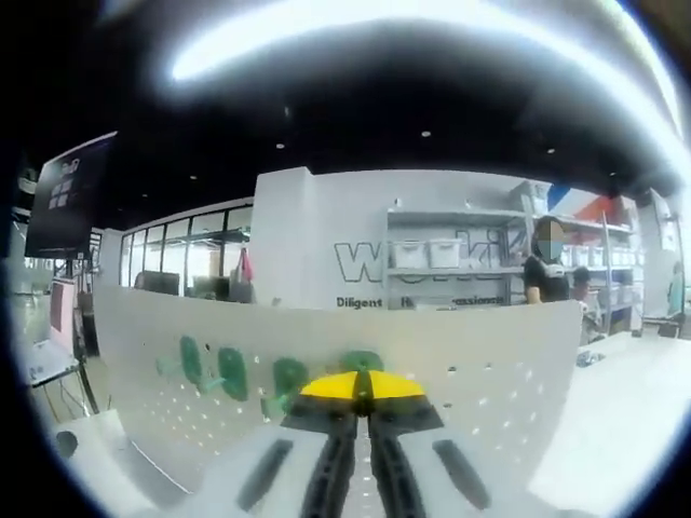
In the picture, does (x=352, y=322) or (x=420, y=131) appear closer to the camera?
(x=352, y=322)

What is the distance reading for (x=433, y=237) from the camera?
2.584 metres

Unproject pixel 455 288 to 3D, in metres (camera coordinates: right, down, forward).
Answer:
(1.081, 0.272, 2.445)

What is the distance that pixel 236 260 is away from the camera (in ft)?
11.432

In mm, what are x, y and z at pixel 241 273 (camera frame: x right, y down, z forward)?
(-1423, 104, 2468)

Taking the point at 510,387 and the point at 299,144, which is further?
the point at 299,144

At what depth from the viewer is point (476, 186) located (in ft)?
8.321

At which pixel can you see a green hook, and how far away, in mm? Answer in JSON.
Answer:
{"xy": [362, 360], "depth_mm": 127}

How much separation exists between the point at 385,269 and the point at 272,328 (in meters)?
1.916

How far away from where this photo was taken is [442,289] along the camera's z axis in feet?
8.081

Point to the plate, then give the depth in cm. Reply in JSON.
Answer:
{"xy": [497, 367], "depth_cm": 11.6}

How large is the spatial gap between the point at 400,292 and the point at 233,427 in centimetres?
245.2

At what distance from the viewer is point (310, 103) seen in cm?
170.9

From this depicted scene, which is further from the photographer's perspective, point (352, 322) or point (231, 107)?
point (231, 107)

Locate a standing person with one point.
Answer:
(545, 275)

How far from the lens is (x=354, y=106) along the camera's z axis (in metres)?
1.771

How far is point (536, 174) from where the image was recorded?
237.2cm

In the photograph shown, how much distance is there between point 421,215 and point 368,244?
2.607 ft

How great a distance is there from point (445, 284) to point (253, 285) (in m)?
2.301

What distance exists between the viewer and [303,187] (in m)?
2.689
